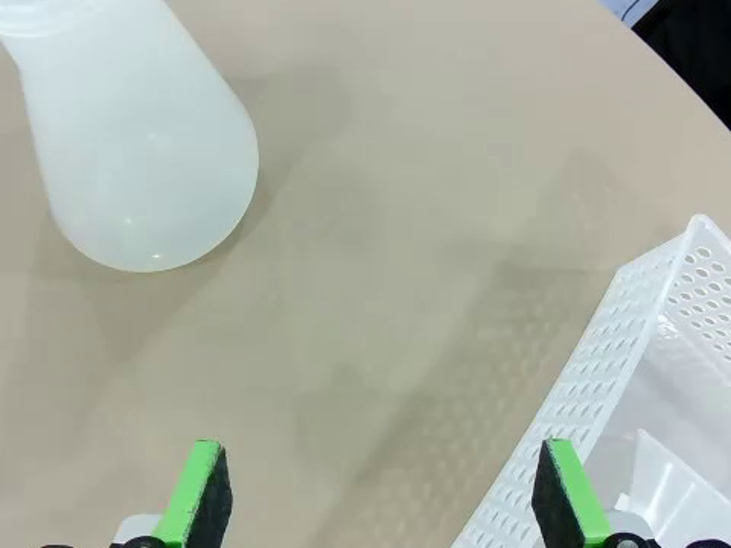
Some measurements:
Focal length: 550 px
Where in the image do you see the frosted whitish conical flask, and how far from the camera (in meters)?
136,139, 0.163 m

